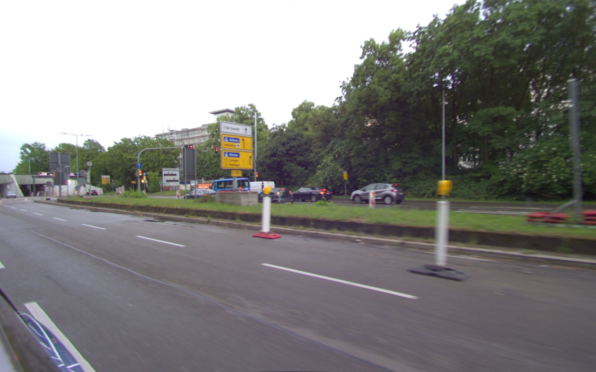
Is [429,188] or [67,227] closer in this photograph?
[67,227]

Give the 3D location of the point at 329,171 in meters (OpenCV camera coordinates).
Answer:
(3.91, -1.41, 33.58)

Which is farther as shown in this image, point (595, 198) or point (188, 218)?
point (595, 198)

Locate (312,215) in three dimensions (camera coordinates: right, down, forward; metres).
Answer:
(0.70, 1.09, 11.26)

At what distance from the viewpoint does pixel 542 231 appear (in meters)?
6.89

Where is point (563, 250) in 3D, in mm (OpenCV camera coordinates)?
(5565, 1311, 6387)

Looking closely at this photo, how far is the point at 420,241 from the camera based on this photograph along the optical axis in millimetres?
8060

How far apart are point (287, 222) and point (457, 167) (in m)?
25.3

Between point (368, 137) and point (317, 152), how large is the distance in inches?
261

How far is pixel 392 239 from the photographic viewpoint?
8.43 meters

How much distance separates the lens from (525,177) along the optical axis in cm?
2153

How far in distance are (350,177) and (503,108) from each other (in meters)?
14.6

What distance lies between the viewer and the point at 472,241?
7.42 meters

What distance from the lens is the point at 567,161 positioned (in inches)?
821

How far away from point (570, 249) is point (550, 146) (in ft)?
64.0

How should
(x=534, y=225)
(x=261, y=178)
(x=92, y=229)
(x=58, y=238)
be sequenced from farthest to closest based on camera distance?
(x=261, y=178) → (x=92, y=229) → (x=58, y=238) → (x=534, y=225)

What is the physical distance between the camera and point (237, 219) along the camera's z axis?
522 inches

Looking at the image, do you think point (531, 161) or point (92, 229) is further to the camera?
point (531, 161)

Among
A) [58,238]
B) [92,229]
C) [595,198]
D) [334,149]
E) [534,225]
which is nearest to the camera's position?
[534,225]

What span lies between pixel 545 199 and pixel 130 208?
1140 inches

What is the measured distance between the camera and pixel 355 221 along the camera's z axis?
33.3 ft

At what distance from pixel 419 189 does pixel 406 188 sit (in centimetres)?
134

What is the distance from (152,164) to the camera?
257 feet
